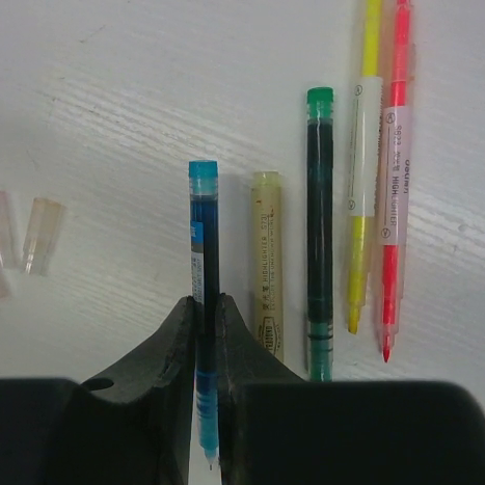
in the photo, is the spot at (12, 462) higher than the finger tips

No.

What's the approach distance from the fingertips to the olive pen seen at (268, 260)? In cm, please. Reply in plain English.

Something like 1.5 cm.

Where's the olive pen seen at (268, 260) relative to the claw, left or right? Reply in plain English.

Looks like right.

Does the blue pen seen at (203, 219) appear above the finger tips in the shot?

Yes.

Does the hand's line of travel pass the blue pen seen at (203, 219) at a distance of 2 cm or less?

No.

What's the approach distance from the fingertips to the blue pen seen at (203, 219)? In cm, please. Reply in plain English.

About 0.9 cm, forward only.

